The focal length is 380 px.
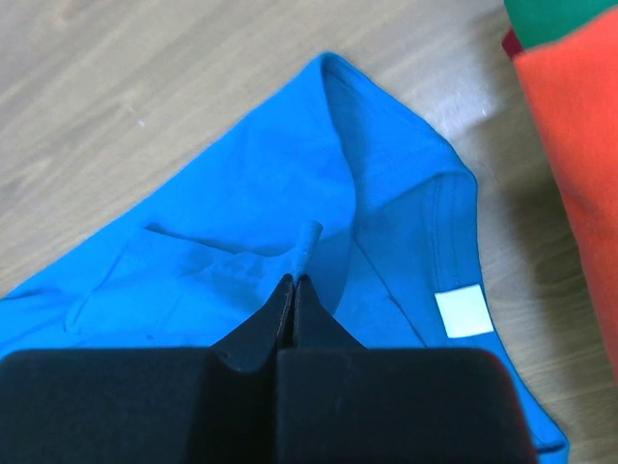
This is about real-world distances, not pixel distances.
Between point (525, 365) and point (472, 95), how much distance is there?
5.70 inches

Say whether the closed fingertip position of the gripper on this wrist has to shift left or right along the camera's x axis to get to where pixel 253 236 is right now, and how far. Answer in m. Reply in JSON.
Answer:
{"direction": "left", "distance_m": 0.030}

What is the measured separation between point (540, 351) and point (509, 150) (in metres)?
0.106

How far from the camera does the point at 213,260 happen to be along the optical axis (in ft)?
0.805

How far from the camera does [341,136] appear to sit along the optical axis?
0.209m

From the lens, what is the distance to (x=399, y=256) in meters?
0.208

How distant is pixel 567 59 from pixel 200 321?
0.239 metres

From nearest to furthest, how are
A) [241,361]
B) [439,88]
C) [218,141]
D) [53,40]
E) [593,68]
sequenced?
[241,361] < [593,68] < [439,88] < [218,141] < [53,40]

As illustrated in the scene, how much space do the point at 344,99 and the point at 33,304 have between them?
27.7 cm

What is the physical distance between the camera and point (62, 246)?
0.931ft

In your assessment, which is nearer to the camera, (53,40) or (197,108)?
(197,108)

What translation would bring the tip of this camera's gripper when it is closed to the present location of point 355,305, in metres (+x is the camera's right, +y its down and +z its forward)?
(0.032, 0.022, 0.070)

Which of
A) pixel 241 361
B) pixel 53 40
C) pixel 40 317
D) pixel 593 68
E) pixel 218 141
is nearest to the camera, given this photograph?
pixel 241 361

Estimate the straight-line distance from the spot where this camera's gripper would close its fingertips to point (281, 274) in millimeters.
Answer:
71

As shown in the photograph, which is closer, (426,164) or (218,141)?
(426,164)

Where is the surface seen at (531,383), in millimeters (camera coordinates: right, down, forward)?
(118, 80, 201)

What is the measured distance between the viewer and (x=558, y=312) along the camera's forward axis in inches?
7.59

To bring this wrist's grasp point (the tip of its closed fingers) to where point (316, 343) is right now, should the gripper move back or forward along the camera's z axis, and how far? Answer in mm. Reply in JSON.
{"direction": "back", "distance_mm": 66}

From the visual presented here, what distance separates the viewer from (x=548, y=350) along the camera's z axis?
196 mm

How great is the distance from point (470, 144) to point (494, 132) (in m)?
0.012

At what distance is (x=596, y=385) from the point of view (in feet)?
0.631

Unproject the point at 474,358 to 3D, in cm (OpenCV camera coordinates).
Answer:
(1.5, 1.1, 3.4)

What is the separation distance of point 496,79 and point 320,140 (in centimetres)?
9.4

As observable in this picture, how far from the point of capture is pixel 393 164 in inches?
7.91

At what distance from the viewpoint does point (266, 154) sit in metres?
0.218

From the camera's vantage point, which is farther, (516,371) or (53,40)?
(53,40)

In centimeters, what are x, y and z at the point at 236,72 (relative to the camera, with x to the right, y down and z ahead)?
(-4.5, -9.6, 22.5)
